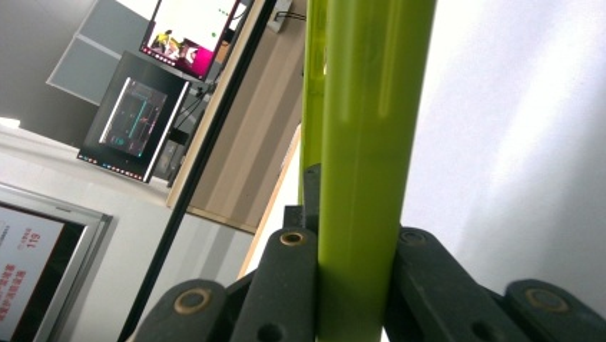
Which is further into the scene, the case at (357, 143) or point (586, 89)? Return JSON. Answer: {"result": "point (586, 89)"}
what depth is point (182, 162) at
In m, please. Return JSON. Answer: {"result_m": 1.475}
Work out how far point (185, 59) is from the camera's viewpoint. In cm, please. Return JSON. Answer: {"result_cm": 168.5}
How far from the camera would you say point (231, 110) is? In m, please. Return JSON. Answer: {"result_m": 1.411}
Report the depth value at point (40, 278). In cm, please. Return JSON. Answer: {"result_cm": 119.4}
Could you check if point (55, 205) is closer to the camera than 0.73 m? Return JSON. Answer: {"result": false}
